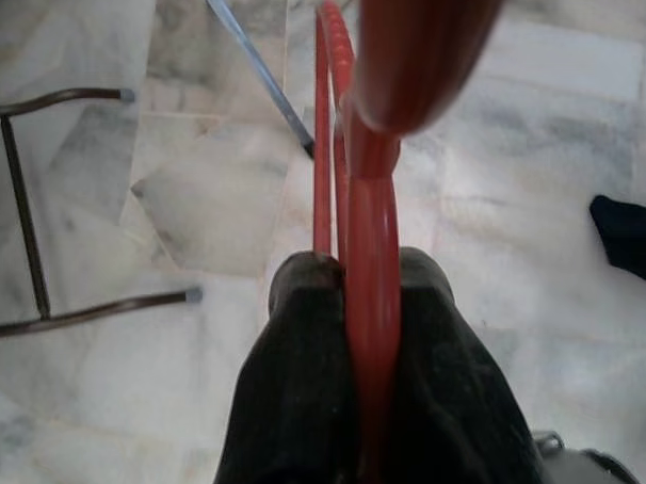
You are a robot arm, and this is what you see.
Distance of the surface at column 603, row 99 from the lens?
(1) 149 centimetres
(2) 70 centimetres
2
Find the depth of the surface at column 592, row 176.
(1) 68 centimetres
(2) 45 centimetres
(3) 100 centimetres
1
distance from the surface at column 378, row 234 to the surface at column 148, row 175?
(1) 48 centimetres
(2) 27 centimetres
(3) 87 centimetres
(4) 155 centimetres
3
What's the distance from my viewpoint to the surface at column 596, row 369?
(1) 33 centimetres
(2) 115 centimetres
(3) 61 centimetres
3
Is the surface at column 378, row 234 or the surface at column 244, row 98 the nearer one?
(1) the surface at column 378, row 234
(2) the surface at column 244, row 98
1
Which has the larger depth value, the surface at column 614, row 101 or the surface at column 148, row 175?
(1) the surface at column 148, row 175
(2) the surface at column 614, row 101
1
